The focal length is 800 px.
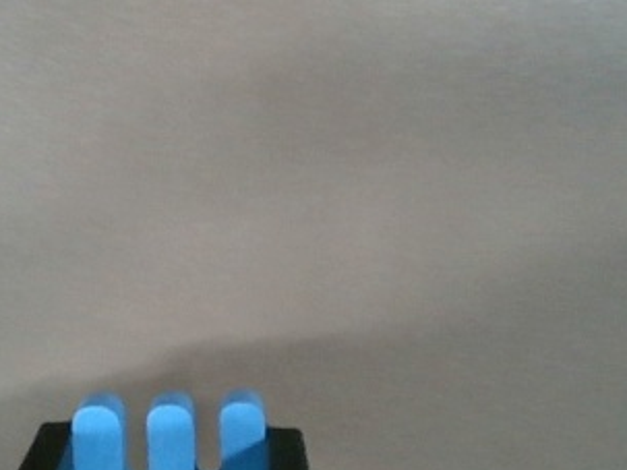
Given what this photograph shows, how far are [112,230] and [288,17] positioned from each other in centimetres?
6.4

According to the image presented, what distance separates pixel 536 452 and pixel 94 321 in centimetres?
11.3

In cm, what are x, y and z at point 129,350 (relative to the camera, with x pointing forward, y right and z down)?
(19.0, -4.4, 2.8)

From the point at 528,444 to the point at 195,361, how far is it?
8.4cm

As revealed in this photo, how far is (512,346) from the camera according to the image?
0.663ft

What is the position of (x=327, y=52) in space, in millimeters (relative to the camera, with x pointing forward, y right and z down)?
(185, 3, -42)

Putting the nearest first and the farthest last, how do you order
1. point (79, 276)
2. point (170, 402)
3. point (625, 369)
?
point (170, 402) < point (79, 276) < point (625, 369)

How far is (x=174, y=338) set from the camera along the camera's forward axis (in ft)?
0.63

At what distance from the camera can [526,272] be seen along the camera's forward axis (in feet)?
0.66

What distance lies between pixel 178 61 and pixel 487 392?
0.11 meters

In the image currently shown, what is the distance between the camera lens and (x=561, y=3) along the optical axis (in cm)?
19.0

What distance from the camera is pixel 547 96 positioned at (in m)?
0.19

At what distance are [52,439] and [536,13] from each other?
142 millimetres

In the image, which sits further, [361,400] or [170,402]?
[361,400]

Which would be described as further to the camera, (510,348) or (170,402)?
(510,348)

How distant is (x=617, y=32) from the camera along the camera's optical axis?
19.3cm

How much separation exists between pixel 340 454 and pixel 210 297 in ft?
0.17

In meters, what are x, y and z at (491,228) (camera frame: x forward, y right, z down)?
(0.197, 0.042, -0.002)

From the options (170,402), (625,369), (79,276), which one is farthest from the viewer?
(625,369)

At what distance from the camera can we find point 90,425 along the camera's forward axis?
0.15 meters

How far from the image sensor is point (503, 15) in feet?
0.62

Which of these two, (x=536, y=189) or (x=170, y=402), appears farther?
(x=536, y=189)

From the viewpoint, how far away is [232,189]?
18.7 centimetres
